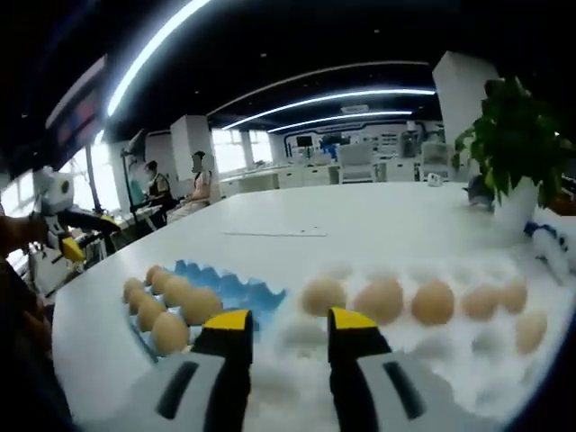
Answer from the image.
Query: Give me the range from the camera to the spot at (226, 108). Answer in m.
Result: 3.955
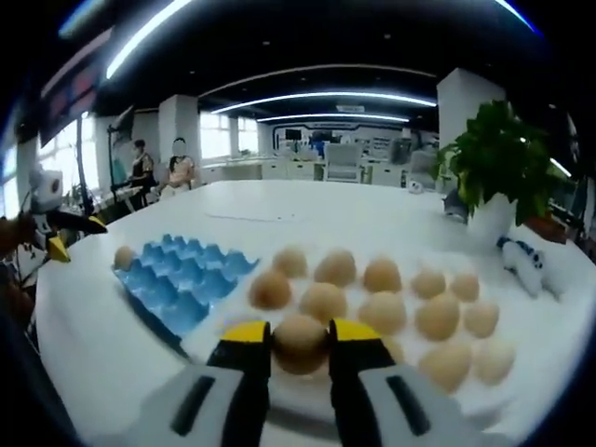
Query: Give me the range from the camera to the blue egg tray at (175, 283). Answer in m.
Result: 0.185
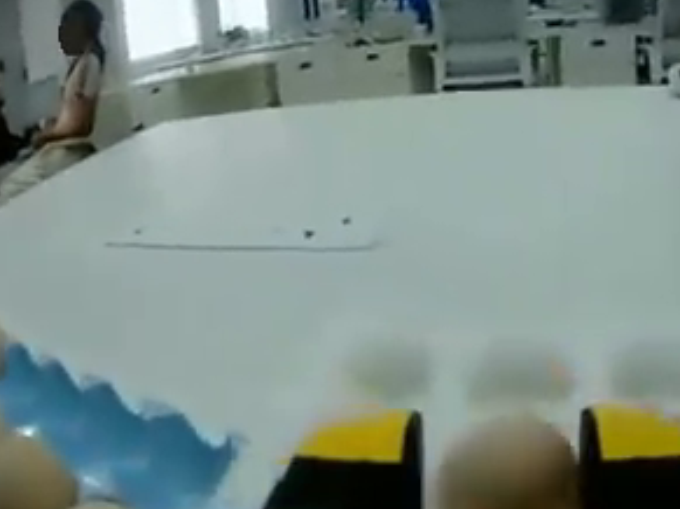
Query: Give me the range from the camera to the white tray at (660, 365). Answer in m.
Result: 0.178
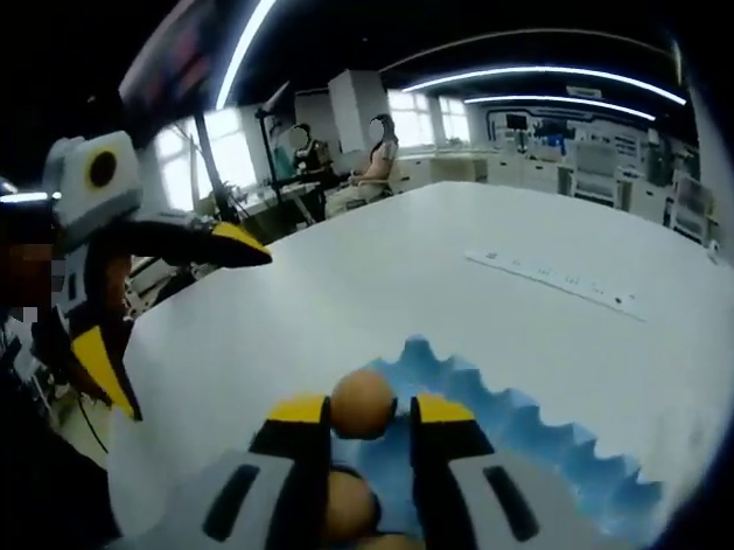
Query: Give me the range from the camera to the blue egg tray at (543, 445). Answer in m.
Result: 0.083
